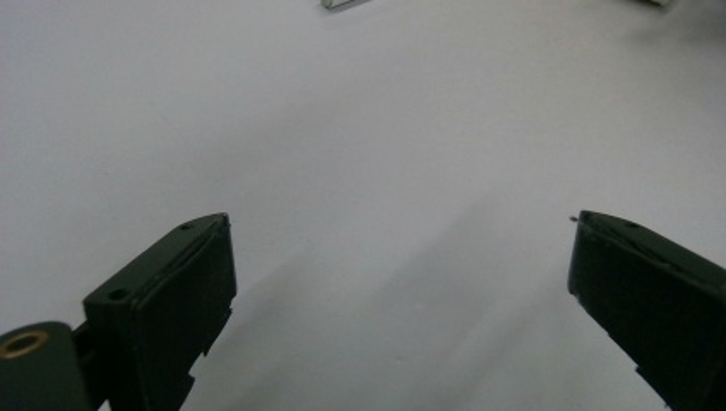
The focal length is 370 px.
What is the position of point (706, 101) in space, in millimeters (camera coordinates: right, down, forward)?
(157, -48, 170)

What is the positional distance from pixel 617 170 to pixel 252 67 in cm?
16.0

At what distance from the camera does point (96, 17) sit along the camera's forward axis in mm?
176

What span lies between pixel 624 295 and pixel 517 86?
0.394ft

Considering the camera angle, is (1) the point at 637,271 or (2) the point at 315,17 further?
(2) the point at 315,17

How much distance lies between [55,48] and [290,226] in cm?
14.1

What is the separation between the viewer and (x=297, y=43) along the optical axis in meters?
0.174

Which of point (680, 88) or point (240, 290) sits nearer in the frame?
point (240, 290)

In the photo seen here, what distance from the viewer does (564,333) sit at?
116mm

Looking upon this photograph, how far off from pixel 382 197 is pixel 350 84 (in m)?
0.058

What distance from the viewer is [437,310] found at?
0.118m

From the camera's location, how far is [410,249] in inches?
5.02

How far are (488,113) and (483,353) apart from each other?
0.098 m

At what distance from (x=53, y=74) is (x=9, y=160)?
0.146 feet

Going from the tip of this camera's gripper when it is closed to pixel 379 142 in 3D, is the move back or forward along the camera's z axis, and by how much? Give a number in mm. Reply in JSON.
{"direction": "forward", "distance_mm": 35}

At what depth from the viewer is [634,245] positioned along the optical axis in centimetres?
7.3

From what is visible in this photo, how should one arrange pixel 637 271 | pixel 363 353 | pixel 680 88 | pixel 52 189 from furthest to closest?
pixel 680 88
pixel 52 189
pixel 363 353
pixel 637 271

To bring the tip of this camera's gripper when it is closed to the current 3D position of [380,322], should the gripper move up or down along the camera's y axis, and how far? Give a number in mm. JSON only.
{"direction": "down", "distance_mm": 29}

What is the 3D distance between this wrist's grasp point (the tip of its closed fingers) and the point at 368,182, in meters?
0.032

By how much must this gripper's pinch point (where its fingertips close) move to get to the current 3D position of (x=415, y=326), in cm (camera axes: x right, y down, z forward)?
(0.6, 3.0, 0.2)

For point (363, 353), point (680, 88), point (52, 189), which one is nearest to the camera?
point (363, 353)

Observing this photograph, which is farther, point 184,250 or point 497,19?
point 497,19

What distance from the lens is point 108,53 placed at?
6.50 inches

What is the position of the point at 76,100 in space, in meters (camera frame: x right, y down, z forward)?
(-0.118, -0.043, 0.152)

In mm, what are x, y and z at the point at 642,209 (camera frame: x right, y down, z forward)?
(106, 1, 140)

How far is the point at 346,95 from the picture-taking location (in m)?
0.160

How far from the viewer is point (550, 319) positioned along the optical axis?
0.388 feet
